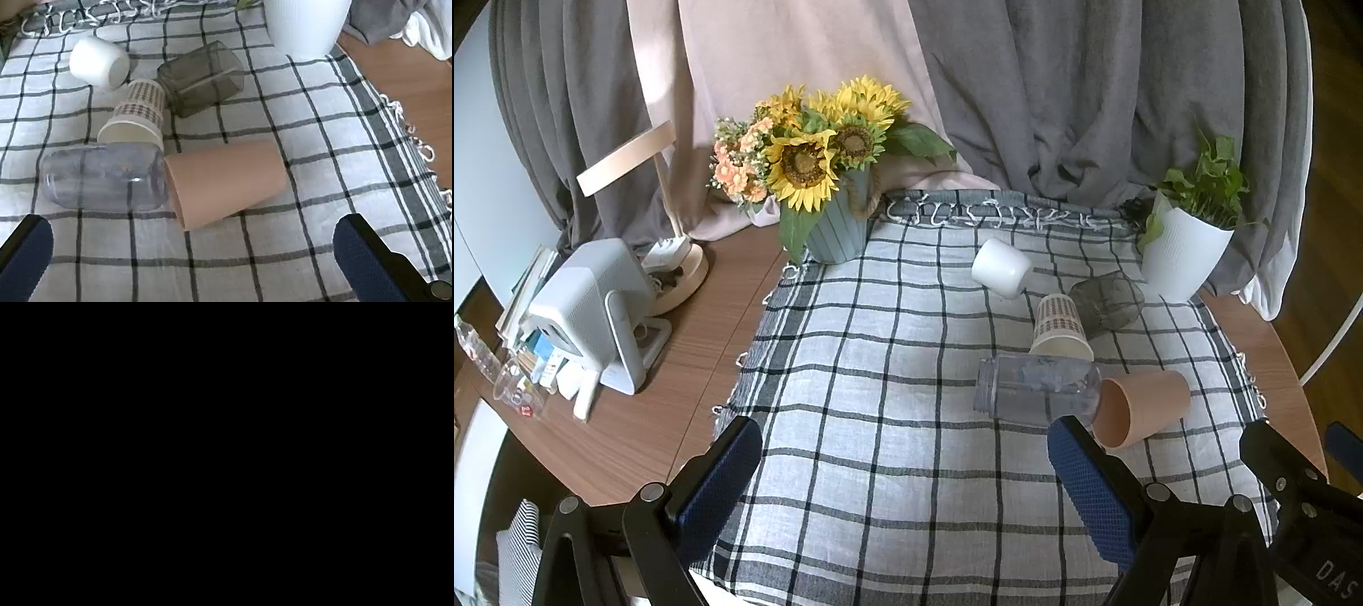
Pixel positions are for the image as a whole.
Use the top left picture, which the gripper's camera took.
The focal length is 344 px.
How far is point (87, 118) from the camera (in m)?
0.448
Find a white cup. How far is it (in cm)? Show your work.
Location: (99, 62)
Edges: (90, 85), (111, 43)
Apparent span = √((111 - 90)² + (85 - 43)²) = 47 px
Real span ≈ 6.5 cm
Depth = focal length · real span / apparent span = 344 · 6.5 / 47 = 47.6 cm
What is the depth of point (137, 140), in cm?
34.5
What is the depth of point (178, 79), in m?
0.404
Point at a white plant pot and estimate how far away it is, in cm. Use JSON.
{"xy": [310, 9], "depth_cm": 41.6}
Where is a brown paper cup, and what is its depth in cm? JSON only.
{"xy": [227, 179], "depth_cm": 30.1}
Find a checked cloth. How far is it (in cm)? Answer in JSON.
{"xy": [215, 293], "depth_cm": 28.7}
